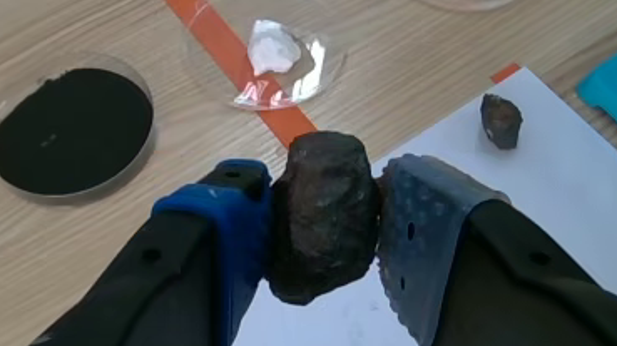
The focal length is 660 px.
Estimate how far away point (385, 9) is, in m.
0.380
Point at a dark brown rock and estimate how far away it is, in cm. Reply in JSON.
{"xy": [325, 201], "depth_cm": 13.5}
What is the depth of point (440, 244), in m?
0.119
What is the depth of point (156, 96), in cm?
35.4
